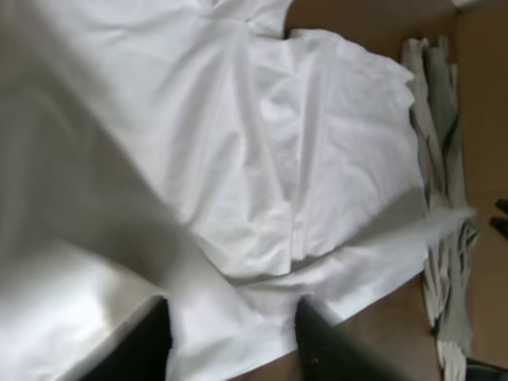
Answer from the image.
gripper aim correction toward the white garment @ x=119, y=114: left: 0.071 m, up: 0.020 m
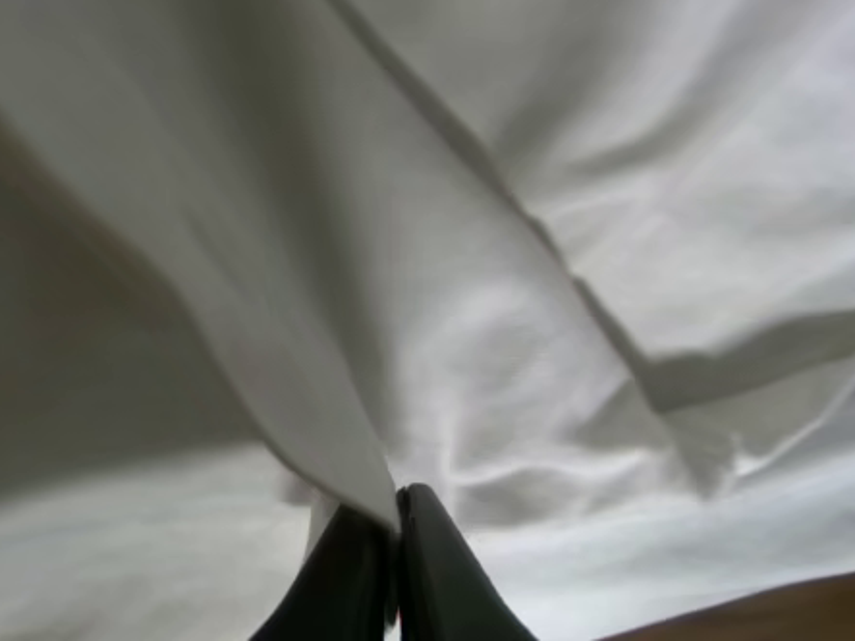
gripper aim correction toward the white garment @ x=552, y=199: right: 0.027 m, up: 0.041 m
